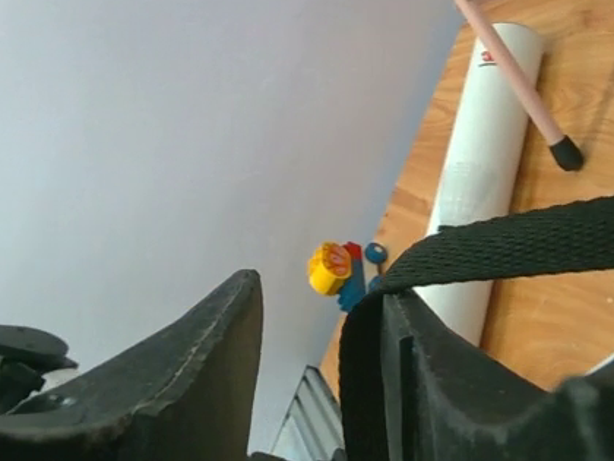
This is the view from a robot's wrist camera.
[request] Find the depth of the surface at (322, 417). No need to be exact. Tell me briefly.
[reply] The surface at (322, 417) sits about 78 centimetres away.
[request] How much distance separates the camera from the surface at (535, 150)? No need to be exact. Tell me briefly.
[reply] The camera is 55 centimetres from the surface at (535, 150).
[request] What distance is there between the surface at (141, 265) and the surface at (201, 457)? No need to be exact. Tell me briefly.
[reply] Close to 75 centimetres.
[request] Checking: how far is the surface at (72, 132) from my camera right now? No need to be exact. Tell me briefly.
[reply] Looks like 78 centimetres.
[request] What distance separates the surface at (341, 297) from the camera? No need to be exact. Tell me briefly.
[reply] 73 centimetres.
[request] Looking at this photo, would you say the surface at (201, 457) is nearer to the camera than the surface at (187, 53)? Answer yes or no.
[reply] yes
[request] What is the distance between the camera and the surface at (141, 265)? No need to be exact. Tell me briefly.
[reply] 83 centimetres from the camera.
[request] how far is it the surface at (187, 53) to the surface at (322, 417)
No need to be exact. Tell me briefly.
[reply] About 48 centimetres.
